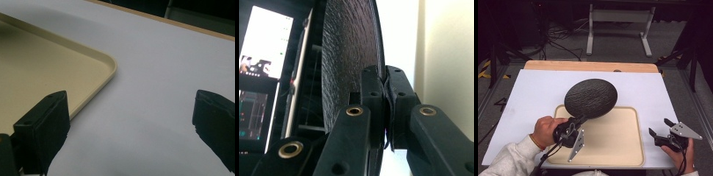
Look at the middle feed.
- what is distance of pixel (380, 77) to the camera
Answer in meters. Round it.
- 0.11 meters
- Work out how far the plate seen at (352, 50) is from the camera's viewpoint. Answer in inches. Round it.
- 7 inches
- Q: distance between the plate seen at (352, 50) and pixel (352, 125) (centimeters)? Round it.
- 13 centimeters
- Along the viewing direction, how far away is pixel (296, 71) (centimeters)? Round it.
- 156 centimeters
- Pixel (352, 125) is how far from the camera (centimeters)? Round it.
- 7 centimeters
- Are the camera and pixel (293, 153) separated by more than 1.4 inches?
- yes
